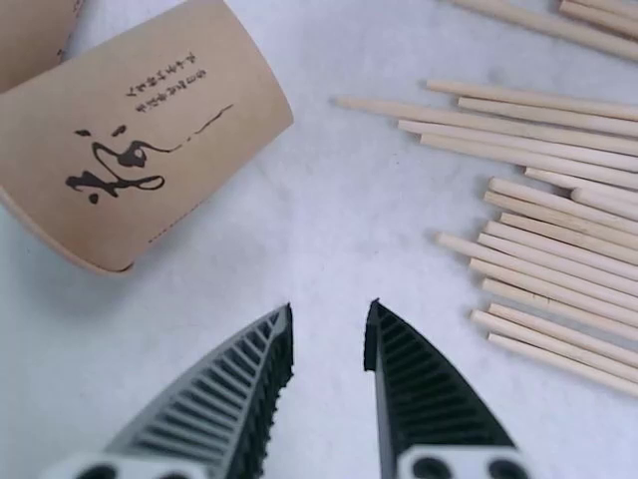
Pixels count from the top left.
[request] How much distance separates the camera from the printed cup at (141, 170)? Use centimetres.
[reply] about 13.7 cm
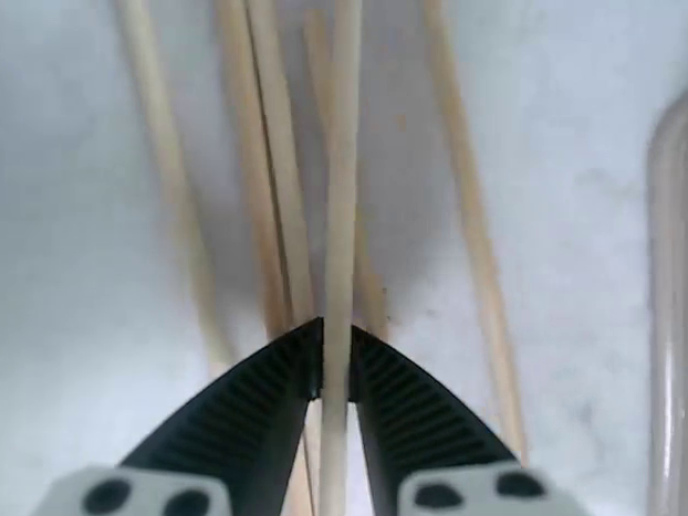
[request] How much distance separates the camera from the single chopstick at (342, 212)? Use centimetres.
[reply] about 13.2 cm
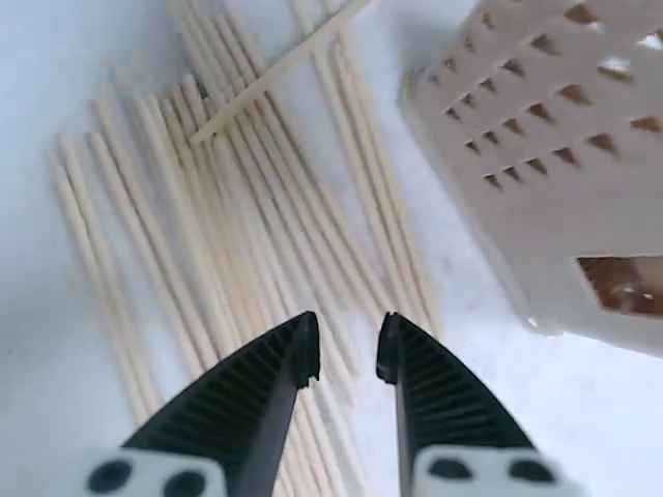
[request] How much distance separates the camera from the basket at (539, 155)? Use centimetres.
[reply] about 16.8 cm
